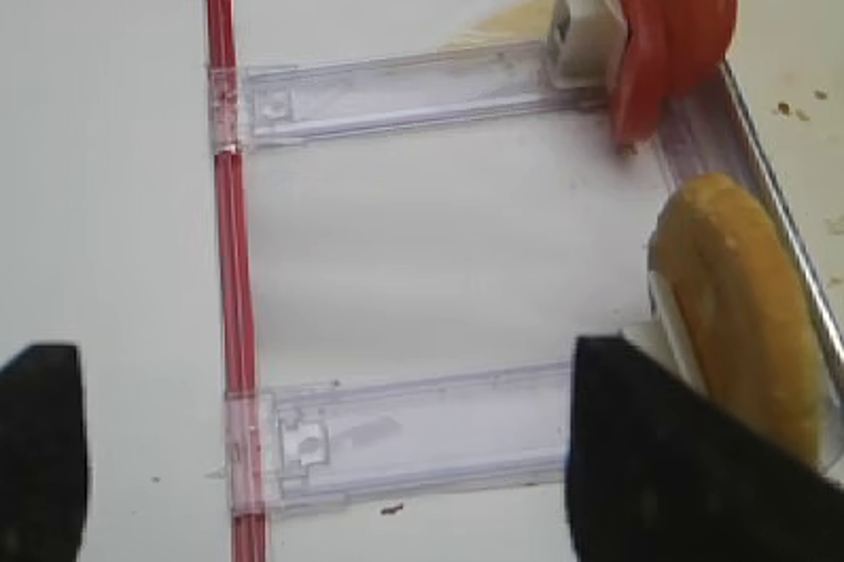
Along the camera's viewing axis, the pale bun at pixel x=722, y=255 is 26.4cm out.
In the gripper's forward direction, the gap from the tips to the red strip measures 20.9cm.
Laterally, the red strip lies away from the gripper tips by 2.6cm left.
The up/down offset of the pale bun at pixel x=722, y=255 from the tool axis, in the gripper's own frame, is 4.5cm down.
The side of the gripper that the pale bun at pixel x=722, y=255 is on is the right.
